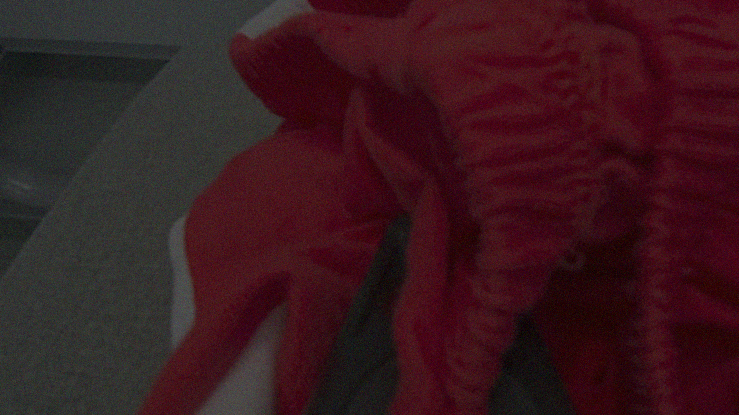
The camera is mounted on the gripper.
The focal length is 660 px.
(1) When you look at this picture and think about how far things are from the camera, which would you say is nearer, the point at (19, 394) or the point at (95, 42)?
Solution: The point at (19, 394)
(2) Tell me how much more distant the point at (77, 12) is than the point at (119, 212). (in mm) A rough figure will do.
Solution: 528 mm
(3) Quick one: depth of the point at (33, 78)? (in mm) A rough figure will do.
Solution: 860 mm
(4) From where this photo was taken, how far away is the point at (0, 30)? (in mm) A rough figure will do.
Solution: 816 mm
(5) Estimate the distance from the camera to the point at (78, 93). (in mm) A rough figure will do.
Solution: 826 mm
